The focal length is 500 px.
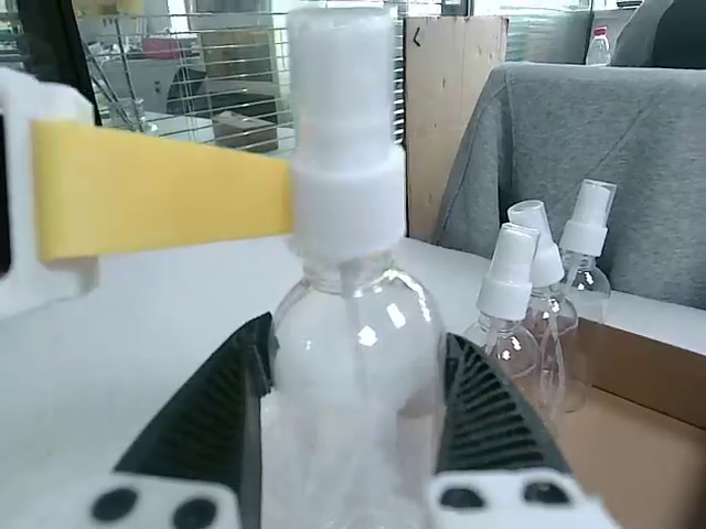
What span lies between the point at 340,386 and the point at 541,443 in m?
0.04

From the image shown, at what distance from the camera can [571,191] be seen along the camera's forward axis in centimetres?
47.7

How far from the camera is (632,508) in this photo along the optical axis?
0.26 meters

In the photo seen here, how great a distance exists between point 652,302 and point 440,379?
1.319 ft

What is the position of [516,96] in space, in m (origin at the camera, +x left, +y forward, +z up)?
(-0.152, 0.494, 0.167)

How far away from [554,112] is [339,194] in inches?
17.15

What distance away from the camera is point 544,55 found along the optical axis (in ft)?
5.15

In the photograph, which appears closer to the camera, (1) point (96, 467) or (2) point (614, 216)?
(1) point (96, 467)

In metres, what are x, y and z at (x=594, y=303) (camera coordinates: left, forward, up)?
(-0.141, 0.305, -0.024)

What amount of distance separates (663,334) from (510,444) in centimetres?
37.5

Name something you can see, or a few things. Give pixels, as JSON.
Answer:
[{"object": "clear bottle", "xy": [354, 343]}]

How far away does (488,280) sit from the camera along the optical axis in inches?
9.16

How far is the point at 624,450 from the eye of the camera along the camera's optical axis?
0.954 ft

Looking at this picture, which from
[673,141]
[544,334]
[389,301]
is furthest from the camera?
[673,141]

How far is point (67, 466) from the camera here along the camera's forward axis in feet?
0.98

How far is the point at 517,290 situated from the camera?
8.77 inches

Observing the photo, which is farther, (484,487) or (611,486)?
(611,486)

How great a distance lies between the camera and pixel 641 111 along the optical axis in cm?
40.8
